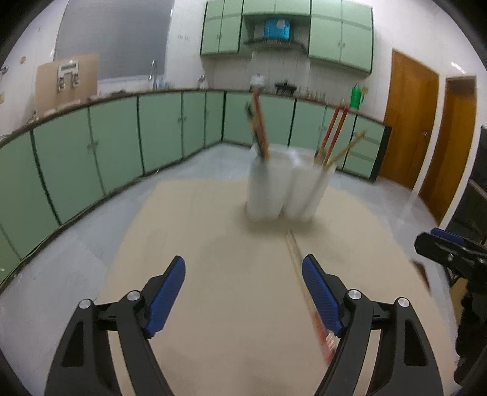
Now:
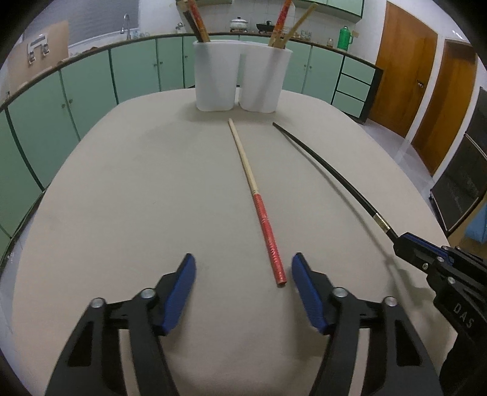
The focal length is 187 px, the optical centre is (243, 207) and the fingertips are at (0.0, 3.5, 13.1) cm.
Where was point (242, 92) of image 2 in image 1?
[288, 204]
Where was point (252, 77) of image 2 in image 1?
[299, 195]
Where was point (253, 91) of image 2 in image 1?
[298, 205]
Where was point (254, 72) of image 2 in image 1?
[301, 190]
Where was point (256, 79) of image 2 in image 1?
[302, 196]
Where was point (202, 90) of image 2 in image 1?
[257, 203]
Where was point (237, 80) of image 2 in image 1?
[286, 195]
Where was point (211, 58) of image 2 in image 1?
[269, 179]
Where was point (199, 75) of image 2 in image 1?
[256, 190]
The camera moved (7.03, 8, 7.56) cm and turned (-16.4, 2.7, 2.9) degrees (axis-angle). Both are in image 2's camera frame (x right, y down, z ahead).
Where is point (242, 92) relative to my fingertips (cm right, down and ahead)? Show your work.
In image 1: (288, 204)
Lens distortion: too large to triangulate
Depth by eye ≈ 26.8 cm
Right of the camera ≈ -0.2 cm
Down from the camera ≈ -19.0 cm
Offset = (right, down, depth) - fingertips = (-0.2, -19.0, 26.8) - (0.0, 3.5, 13.1) = (-0.2, -22.5, 13.7) cm
Between the fingers? no
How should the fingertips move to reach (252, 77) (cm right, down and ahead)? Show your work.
In image 1: (299, 195)
Lens distortion: too large to triangulate
Depth by eye ≈ 23.8 cm
Right of the camera ≈ 1.4 cm
Down from the camera ≈ -20.0 cm
Offset = (right, down, depth) - fingertips = (1.4, -20.0, 23.8) - (0.0, 3.5, 13.1) = (1.4, -23.5, 10.7) cm
Between the fingers? no
